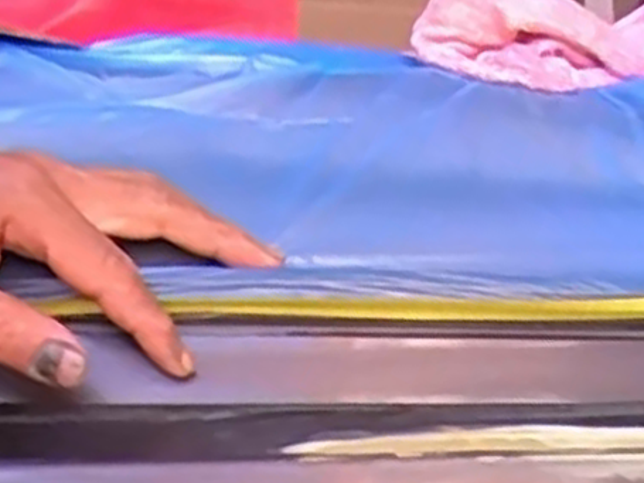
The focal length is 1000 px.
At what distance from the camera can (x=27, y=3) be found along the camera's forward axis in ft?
2.75

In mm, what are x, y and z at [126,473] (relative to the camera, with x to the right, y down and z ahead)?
(-69, 84, 369)

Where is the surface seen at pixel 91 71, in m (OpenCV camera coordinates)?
(-0.137, -0.102, 0.647)

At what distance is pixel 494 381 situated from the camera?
0.45m

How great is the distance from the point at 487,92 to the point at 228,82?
16.5cm

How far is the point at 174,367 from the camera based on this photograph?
0.43 m

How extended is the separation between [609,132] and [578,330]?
21.8 centimetres

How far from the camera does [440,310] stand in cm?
46.1

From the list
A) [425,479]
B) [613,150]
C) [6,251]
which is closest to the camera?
[425,479]

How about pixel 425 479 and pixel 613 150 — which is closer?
pixel 425 479

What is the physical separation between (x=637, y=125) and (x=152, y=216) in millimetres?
358

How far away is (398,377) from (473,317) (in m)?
0.05

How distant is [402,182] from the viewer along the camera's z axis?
22.61 inches

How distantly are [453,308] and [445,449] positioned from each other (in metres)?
0.09

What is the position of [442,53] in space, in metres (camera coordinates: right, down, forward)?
(0.085, -0.130, 0.701)

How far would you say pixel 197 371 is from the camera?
44.5 cm

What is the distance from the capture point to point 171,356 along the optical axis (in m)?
0.43

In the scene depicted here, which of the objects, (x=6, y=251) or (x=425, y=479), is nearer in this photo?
(x=425, y=479)

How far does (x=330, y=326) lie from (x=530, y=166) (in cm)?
20.7

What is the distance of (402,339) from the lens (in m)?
0.47

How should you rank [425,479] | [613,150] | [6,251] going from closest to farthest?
1. [425,479]
2. [6,251]
3. [613,150]

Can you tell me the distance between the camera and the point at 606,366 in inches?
18.44
